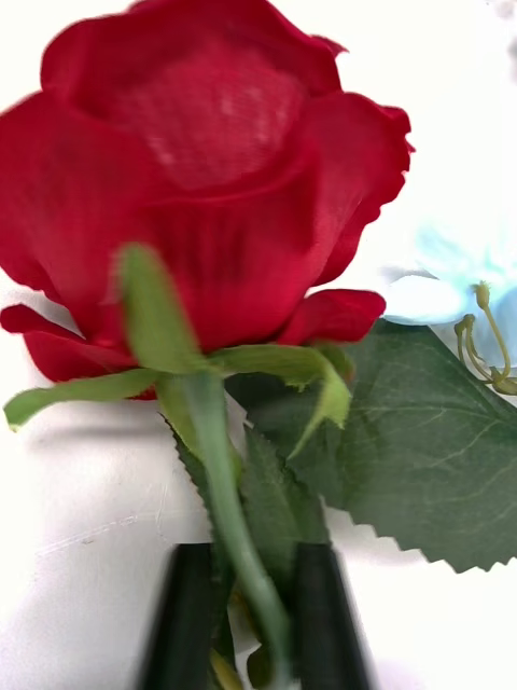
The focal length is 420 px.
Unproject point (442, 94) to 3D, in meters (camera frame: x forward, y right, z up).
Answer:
(0.182, 0.081, 0.110)

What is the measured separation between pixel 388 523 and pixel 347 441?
0.081 feet

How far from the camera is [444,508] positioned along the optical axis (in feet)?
0.393

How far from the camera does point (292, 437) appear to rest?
117 mm

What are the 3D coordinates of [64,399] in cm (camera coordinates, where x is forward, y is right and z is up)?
(10.2, -4.6, -1.3)

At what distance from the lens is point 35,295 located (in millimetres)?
112

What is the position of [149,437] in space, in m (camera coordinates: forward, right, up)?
(0.120, -0.030, -0.026)

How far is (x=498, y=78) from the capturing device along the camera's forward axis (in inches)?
7.83

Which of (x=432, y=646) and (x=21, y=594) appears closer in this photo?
(x=21, y=594)

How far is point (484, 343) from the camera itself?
0.137m

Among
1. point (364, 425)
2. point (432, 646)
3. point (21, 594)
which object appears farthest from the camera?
point (432, 646)

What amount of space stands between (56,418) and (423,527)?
4.13 inches

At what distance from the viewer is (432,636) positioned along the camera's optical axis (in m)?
0.150

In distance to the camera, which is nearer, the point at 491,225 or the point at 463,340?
the point at 491,225

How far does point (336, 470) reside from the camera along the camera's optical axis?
122 mm

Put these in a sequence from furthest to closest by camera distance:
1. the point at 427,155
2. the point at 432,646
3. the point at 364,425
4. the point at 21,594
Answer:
1. the point at 427,155
2. the point at 432,646
3. the point at 364,425
4. the point at 21,594

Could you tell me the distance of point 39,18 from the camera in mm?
120

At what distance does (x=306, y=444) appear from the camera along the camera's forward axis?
4.75 inches

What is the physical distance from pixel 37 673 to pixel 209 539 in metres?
0.051

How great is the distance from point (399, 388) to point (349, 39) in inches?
5.45

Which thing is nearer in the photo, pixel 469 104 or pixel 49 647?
pixel 49 647

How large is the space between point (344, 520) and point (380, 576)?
0.028 metres

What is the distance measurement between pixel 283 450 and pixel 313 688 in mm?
56
